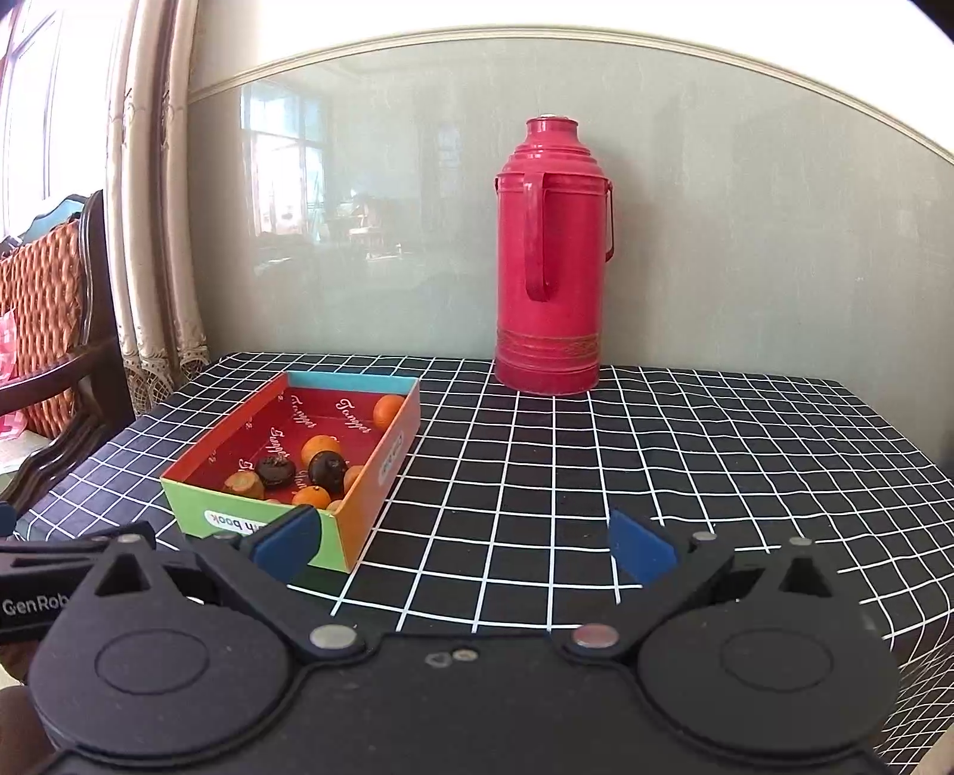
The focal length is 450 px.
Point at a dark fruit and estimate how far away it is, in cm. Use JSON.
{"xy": [326, 469], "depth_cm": 35.3}
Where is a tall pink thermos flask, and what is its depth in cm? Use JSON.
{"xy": [554, 192], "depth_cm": 45.2}
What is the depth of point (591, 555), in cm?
30.2
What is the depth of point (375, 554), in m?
0.31
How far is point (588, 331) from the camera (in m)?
0.54
